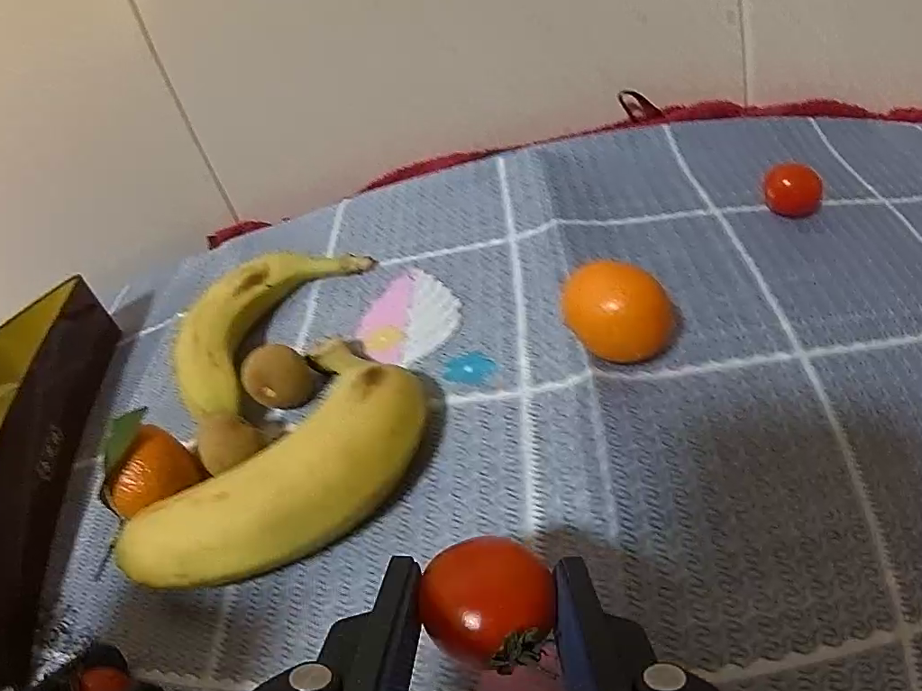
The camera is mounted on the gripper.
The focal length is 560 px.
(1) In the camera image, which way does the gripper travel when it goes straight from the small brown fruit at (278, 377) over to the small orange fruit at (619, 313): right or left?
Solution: Right
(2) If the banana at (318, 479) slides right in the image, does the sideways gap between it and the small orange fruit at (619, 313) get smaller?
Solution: Yes
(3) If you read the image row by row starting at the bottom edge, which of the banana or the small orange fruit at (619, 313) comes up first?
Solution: The banana
